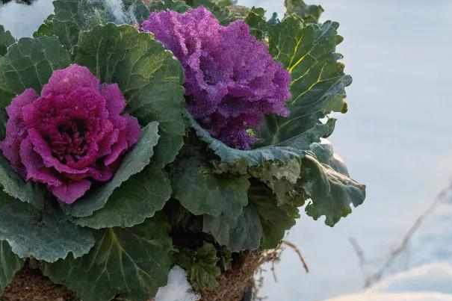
Estimate how far from the lens the pink ornamental cabbage at column 223, row 72 is.
Answer:
Estimated at 78.9 cm.
